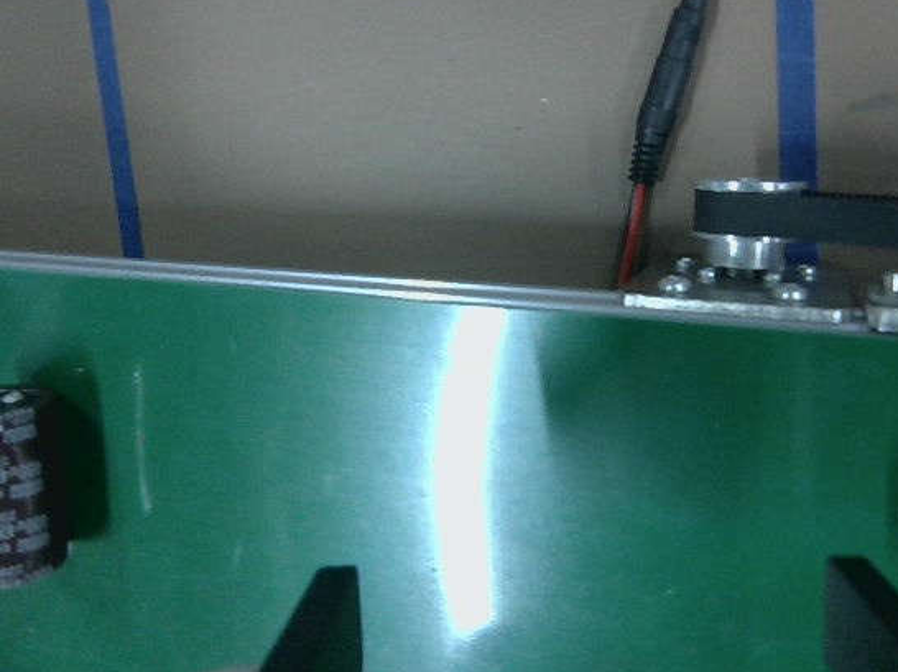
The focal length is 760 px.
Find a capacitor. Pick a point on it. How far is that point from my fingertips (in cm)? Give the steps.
Where the fingertips would meet: pixel (587, 576), depth ≈ 16.0 cm
Capacitor: pixel (35, 513), depth ≈ 21.7 cm
Forward = object depth - fingertip depth = 21.7 - 16.0 = 5.7 cm
Right of the fingertips ≈ -15.5 cm
Down from the fingertips ≈ 0.4 cm
Distance = √(forward² + right² + down²) = √(5.7² + (-15.5)² + 0.4²) = 16.5 cm
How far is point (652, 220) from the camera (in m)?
0.23
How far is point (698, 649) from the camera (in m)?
0.18
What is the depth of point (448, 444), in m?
0.19
